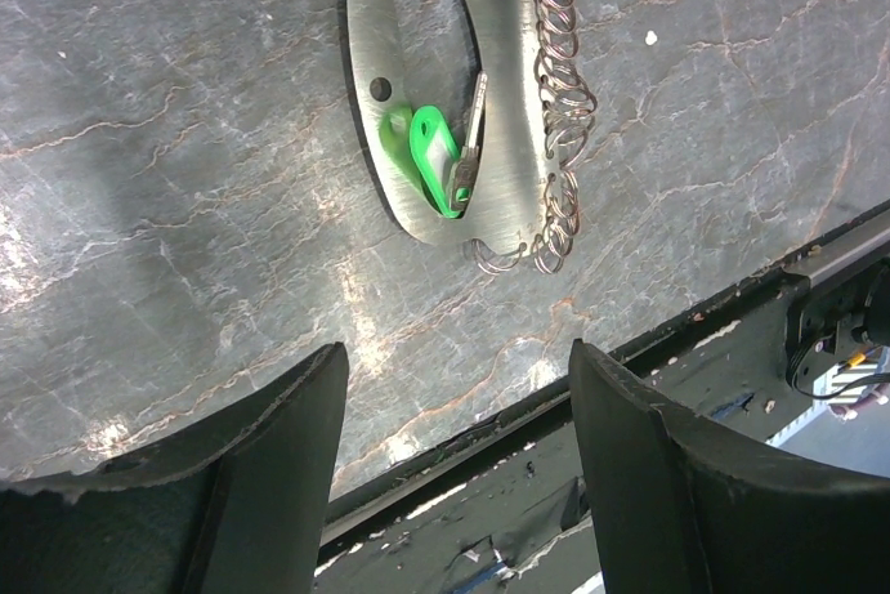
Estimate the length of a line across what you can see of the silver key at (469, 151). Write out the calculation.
True span ≈ 4.5 cm
Edge pixels: (453, 209), (485, 99)
Apparent span = √((485 - 453)² + (209 - 99)²) = 115 px
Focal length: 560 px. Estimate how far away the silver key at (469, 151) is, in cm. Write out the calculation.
Distance from the camera = focal length × true span / apparent span = 560 × 4.5 / 115 = 21.9 cm
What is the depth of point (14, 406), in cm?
16.5
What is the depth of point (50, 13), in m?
0.147
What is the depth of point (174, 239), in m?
0.176
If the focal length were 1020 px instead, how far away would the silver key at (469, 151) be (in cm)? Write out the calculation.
Distance from the camera = focal length × true span / apparent span = 1020 × 4.5 / 115 = 39.9 cm
